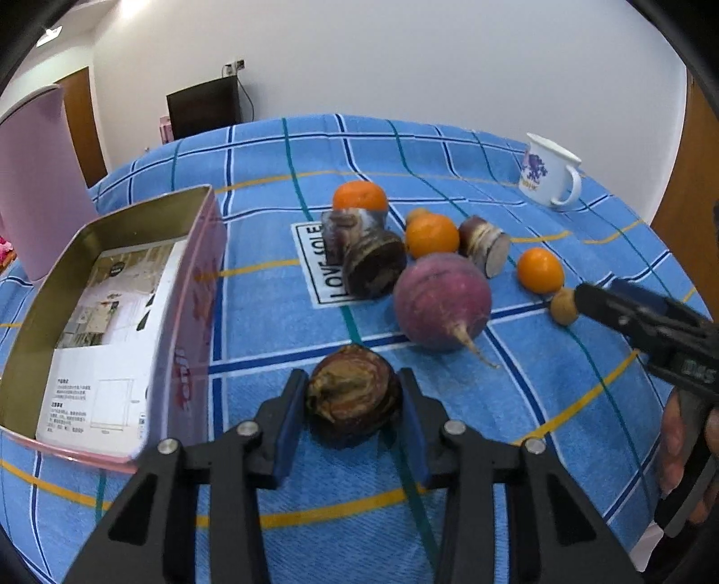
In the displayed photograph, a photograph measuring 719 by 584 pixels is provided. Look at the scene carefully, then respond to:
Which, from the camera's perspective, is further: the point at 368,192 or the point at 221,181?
the point at 221,181

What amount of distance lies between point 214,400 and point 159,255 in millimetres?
149

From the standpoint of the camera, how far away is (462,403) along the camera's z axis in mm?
122

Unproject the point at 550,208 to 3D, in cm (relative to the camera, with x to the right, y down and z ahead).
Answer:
(30.4, -15.2, 31.9)

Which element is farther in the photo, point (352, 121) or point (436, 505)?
point (352, 121)

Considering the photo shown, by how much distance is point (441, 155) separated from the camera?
13.82 inches

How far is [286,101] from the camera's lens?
122.9 cm

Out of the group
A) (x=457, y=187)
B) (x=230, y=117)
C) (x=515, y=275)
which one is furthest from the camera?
(x=230, y=117)

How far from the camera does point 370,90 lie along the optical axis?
105.1 centimetres

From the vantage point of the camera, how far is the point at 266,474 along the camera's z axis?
6.2cm

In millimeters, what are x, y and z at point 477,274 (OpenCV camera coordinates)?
(61, -16, 124)

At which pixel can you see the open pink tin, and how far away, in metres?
(205, 252), 0.152 metres

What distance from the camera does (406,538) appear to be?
0.260ft

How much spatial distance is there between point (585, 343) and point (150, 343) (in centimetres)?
29.7

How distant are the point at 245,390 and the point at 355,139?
345 mm

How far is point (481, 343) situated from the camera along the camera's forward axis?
14.5 centimetres

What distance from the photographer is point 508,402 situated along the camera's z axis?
119mm

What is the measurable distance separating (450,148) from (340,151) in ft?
0.570
